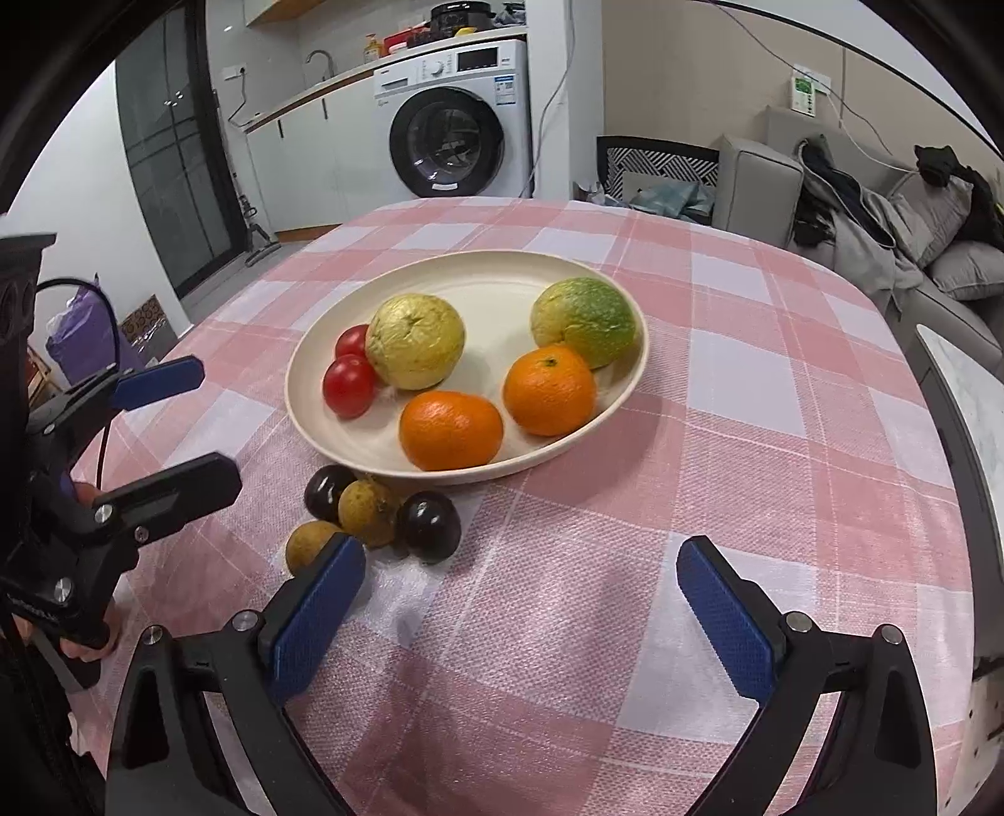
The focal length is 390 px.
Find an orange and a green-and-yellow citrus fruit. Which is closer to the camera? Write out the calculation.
Orange: pixel (444, 429), depth ≈ 13.4 cm
Green-and-yellow citrus fruit: pixel (580, 312), depth ≈ 16.7 cm
Depths: 13.4 < 16.7
Closer to the camera: orange
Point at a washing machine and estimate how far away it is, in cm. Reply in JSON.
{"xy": [462, 148], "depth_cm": 122.9}
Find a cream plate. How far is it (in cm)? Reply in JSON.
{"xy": [493, 290], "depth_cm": 25.6}
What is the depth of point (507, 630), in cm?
12.2
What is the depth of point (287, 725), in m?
0.040
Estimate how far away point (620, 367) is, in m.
0.191
